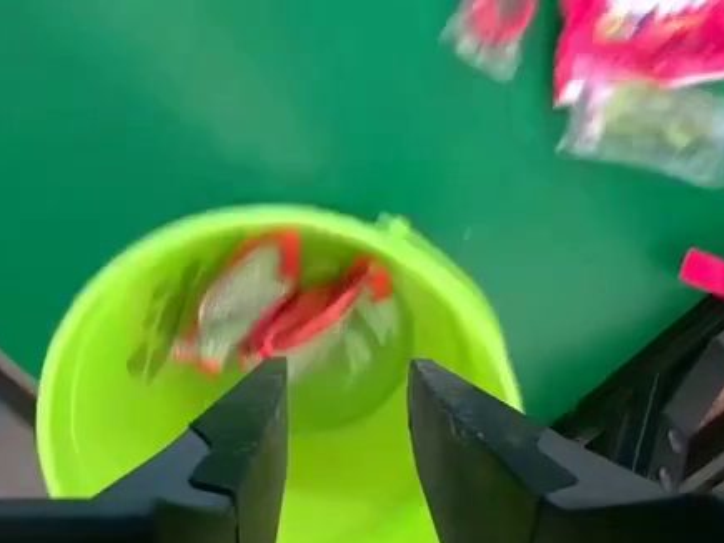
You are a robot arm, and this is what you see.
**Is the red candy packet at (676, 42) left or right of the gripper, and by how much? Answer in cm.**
Right: 13.9 centimeters

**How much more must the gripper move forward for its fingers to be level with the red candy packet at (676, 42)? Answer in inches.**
Approx. 5.8 inches

